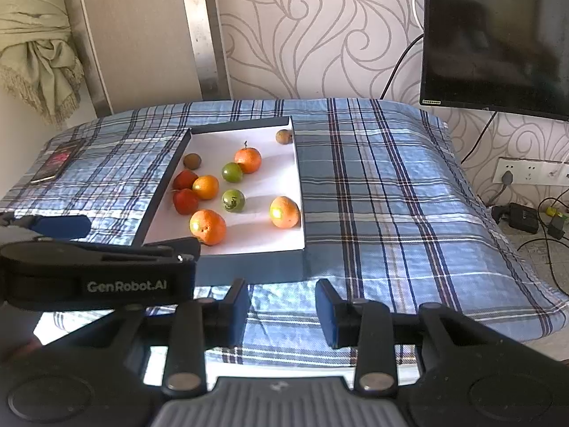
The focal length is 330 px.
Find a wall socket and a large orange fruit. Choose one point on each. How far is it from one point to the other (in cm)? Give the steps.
Wall socket: at (535, 172), depth ≈ 77.0 cm
Large orange fruit: at (207, 226), depth ≈ 32.5 cm
Offset in the image plane ≈ 84.8 cm
Depth offset = 77.0 − 32.5 = 44.5 cm
Distance = √(offset in the image plane² + depth offset²) = √(84.8² + 44.5²) = 95.8 cm
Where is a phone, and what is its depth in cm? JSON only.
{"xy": [57, 162], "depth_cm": 57.1}
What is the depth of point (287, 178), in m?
0.439
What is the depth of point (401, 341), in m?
0.084
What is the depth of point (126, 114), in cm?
66.2
